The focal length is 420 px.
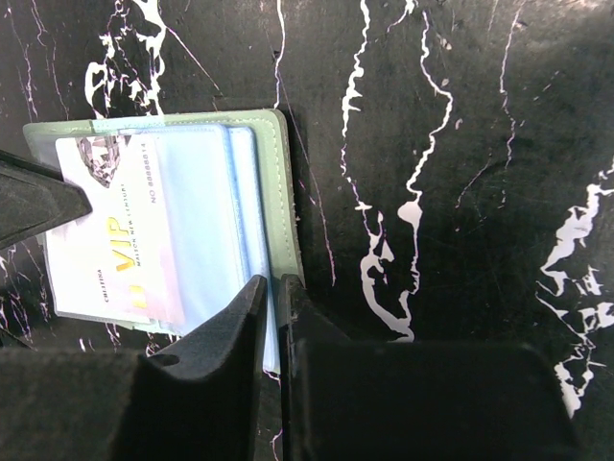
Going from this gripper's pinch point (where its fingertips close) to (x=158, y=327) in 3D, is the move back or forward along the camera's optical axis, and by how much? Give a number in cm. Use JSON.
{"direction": "forward", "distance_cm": 4.4}

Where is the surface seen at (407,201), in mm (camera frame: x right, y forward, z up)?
(29, 122, 8)

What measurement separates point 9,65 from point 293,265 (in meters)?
0.192

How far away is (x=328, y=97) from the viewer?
0.125 m

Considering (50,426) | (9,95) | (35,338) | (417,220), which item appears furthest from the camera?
(35,338)

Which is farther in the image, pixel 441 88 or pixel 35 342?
pixel 35 342

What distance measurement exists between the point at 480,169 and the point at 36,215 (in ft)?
0.579

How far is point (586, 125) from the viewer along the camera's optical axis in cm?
9.4

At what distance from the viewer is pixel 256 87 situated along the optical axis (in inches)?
5.39

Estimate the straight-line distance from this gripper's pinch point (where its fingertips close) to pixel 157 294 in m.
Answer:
0.065

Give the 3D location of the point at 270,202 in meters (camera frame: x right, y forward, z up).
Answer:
(-0.013, 0.143, 0.010)

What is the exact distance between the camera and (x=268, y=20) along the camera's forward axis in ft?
0.417

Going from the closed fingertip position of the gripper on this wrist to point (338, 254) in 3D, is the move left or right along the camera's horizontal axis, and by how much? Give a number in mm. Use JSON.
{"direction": "right", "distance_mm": 23}

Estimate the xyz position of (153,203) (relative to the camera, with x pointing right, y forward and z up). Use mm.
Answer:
(-62, 166, 11)

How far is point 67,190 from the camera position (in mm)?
179

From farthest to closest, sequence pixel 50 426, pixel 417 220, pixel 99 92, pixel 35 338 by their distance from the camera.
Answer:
pixel 35 338 > pixel 99 92 > pixel 417 220 > pixel 50 426

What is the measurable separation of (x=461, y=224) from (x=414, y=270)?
21 mm

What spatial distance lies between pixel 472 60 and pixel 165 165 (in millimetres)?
110

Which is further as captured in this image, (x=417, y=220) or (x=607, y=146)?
(x=417, y=220)

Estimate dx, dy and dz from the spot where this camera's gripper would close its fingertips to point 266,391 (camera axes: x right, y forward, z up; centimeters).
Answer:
(-0.5, 3.5, -5.2)

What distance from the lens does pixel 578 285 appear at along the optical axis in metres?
0.105

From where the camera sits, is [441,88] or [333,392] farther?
[441,88]

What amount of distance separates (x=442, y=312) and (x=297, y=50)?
0.090 m

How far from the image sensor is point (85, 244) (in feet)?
0.627

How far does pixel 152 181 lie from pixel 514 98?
128 millimetres

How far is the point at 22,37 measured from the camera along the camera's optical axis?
0.198 meters

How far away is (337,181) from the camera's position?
0.132 m
